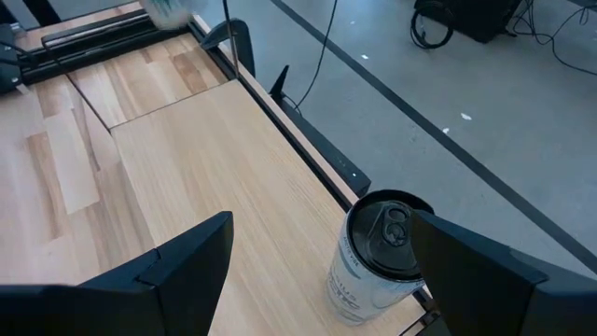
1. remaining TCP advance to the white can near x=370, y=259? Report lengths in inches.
About 1.4 in, forward only.
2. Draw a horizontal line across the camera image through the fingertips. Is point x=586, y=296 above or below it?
In the camera image, point x=586, y=296 is below the fingertips.
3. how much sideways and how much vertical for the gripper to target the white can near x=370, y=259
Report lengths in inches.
Translate 1.1 in to the right and 1.7 in down.
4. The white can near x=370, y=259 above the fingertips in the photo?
No.
